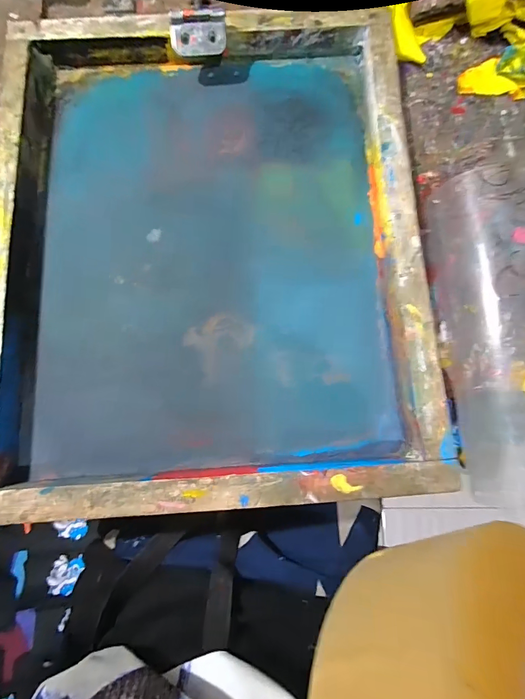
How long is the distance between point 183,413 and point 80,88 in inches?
16.85

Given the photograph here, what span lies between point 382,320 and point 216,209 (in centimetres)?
23.2

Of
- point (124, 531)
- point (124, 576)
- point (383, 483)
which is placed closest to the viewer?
point (383, 483)

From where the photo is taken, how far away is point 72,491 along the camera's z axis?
325 millimetres

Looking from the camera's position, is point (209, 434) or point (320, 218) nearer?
point (209, 434)

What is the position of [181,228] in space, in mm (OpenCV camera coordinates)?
(-95, -142, 413)

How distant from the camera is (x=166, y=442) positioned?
0.370 m

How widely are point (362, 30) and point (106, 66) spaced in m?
0.322

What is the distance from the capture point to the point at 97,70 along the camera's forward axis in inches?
17.71

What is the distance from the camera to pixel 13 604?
2.941 feet

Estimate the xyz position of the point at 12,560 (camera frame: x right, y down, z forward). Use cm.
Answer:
(-64.3, 54.3, 91.0)

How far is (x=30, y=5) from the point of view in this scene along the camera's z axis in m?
0.464

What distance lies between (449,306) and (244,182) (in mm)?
285

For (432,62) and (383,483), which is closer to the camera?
(383,483)

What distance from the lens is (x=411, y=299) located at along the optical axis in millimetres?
362

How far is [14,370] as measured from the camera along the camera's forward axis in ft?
1.167

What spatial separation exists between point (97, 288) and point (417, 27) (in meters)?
0.514

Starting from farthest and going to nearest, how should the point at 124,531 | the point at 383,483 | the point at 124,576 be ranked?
the point at 124,531, the point at 124,576, the point at 383,483

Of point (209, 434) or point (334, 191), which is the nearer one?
point (209, 434)

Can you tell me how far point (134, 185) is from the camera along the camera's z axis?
1.356 ft

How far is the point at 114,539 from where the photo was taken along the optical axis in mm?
412

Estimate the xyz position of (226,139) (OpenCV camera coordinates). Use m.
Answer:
(-0.045, -0.262, 0.438)

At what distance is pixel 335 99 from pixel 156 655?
2.086 feet
